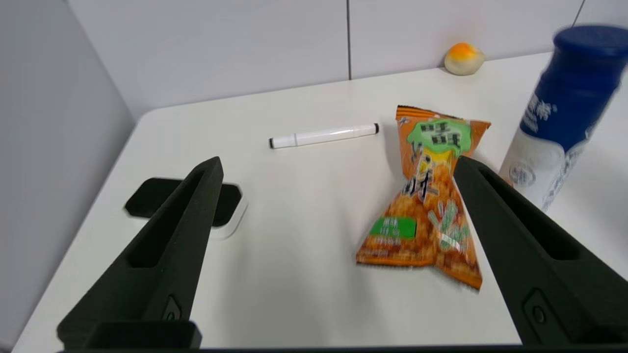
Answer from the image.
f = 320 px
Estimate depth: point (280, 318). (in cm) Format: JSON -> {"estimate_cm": 26.5}
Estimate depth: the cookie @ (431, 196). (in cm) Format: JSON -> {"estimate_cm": 26.9}
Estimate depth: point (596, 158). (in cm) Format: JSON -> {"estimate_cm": 36.6}
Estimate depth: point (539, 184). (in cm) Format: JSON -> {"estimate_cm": 27.0}
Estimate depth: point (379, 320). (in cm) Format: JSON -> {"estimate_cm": 25.6}
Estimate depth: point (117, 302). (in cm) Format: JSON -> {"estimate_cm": 6.5}
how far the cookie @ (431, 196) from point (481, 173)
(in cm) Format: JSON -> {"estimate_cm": 16.5}
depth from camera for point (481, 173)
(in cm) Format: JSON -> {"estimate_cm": 11.0}
